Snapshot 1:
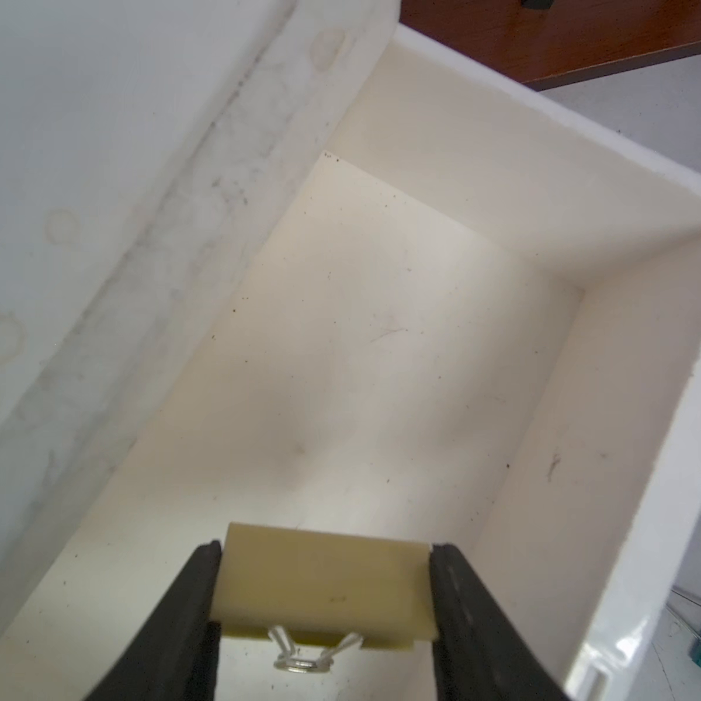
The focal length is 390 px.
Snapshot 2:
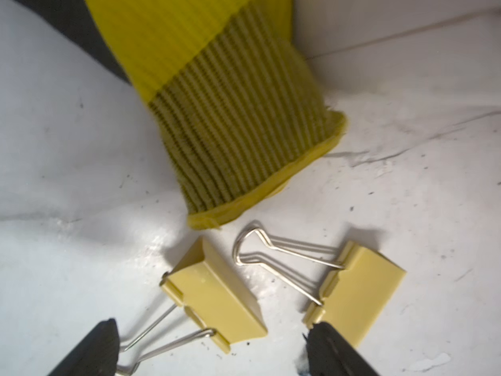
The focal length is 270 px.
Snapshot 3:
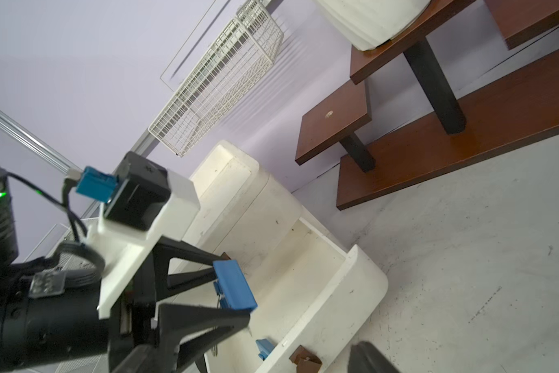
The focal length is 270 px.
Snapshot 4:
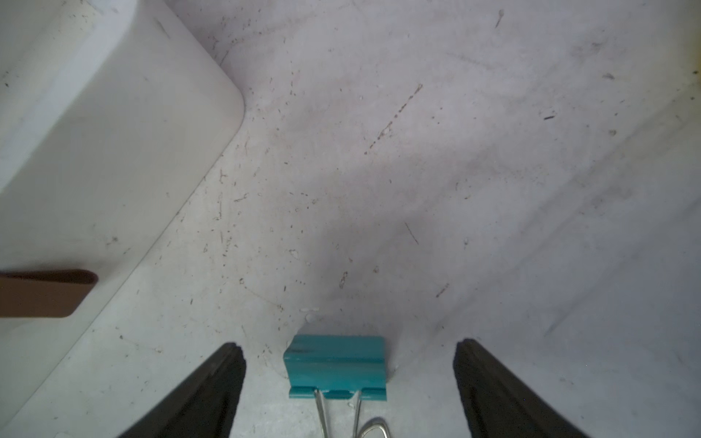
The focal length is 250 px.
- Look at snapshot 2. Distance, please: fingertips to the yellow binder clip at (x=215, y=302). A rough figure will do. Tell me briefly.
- 3 cm in a straight line.
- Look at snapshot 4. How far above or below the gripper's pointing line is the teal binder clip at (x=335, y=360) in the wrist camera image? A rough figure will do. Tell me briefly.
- 3 cm down relative to the gripper axis.
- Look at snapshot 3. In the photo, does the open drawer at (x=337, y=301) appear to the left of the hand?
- no
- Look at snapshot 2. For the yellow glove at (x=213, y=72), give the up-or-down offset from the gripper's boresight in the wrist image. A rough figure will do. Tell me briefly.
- Looks like 8 cm up.
